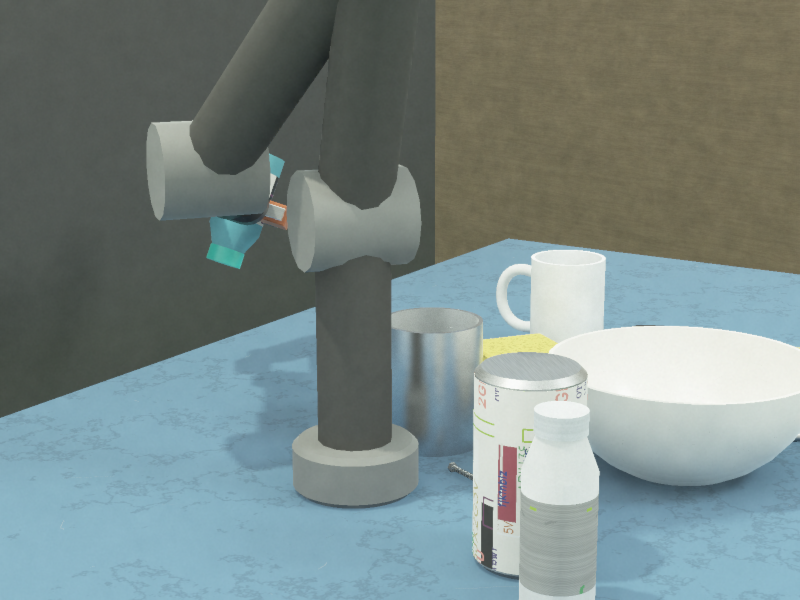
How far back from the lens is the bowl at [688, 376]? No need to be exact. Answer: ~107 cm
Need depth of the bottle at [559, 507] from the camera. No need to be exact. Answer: ~75 cm
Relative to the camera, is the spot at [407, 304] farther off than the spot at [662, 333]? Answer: yep
